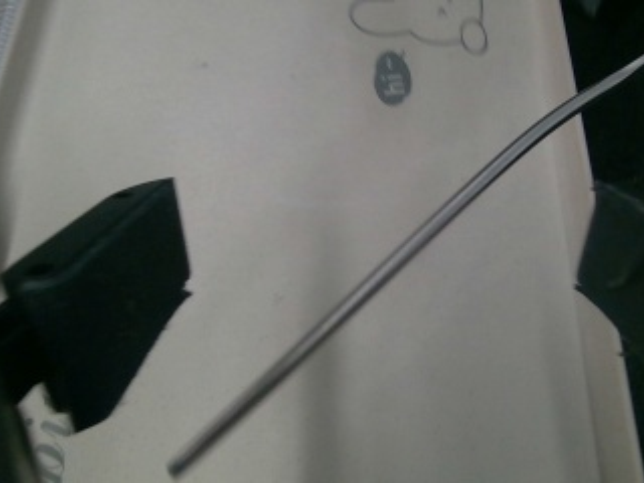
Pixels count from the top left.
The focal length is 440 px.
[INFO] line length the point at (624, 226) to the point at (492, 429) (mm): 118
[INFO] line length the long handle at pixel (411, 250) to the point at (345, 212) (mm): 34
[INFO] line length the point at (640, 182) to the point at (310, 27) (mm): 179
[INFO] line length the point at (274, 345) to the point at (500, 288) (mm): 97
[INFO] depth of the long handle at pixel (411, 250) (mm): 188
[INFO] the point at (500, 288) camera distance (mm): 181
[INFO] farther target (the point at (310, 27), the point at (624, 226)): point at (310, 27)
